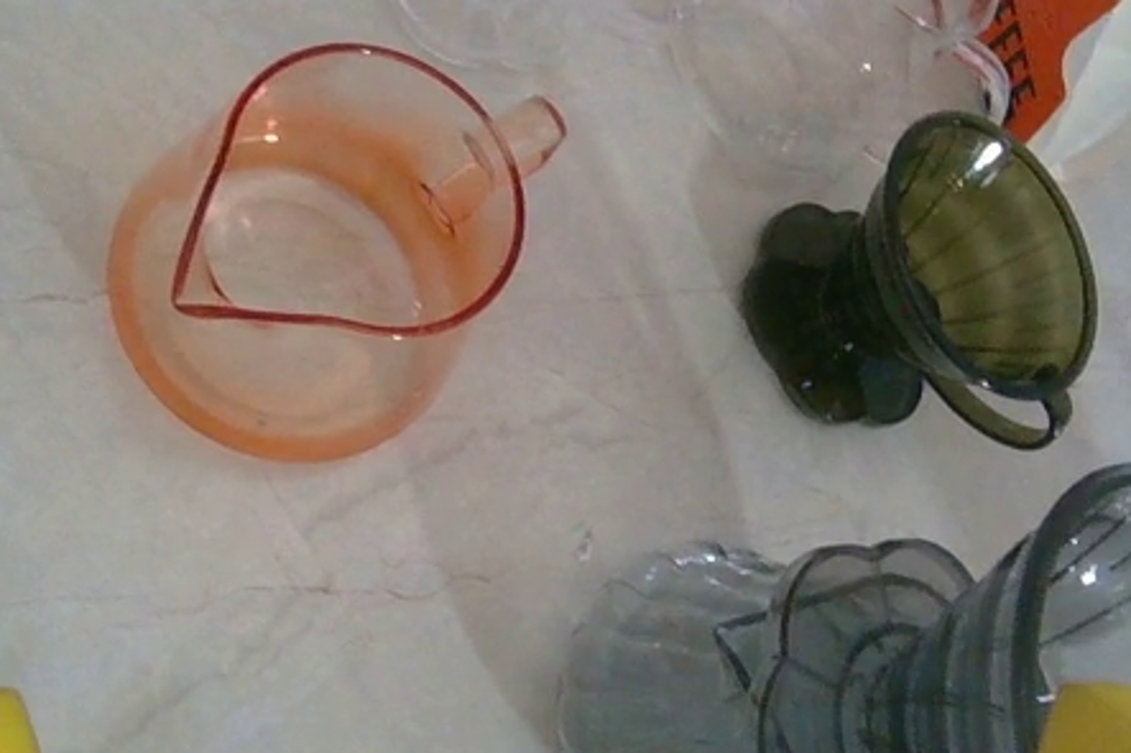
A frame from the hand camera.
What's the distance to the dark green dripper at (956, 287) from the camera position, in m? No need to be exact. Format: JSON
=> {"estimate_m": 0.40}
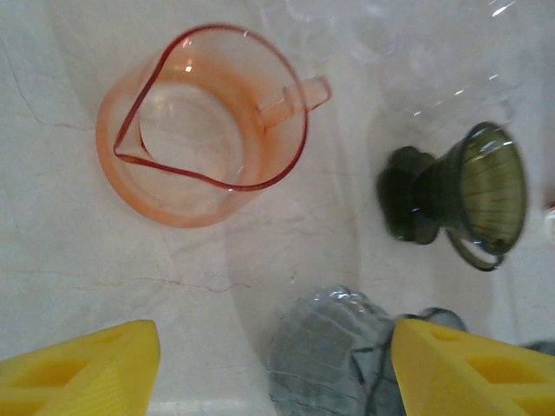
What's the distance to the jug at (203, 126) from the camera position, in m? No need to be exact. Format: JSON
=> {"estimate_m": 0.23}
